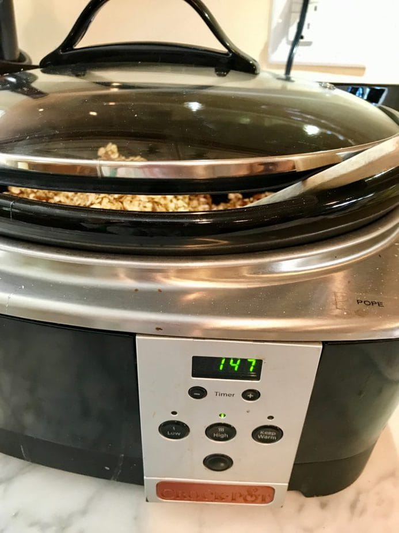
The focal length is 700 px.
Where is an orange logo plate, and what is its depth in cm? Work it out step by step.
Location: (214, 492)
Endpoints: (156, 490), (273, 496)
Span in pixels = √((273 - 156)² + (496 - 490)²) = 117 px
Real span ≈ 6.5 cm
Distance from the camera = focal length × real span / span in pixels = 700 × 6.5 / 117 = 38.9 cm
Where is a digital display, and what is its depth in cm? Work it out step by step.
Location: (226, 368)
Endpoints: (192, 367), (261, 370)
Span in pixels = √((261 - 192)² + (370 - 367)²) = 69 px
Real span ≈ 3.3 cm
Distance from the camera = focal length × real span / span in pixels = 700 × 3.3 / 69 = 33.5 cm
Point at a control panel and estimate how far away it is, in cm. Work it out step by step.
Location: (221, 416)
Endpoints: (145, 465), (319, 356)
Span in pixels = √((319 - 145)² + (465 - 356)²) = 205 px
Real span ≈ 10.4 cm
Distance from the camera = focal length × real span / span in pixels = 700 × 10.4 / 205 = 35.5 cm
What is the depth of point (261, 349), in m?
0.325
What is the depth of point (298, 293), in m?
0.333
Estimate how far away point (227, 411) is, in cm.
35.1
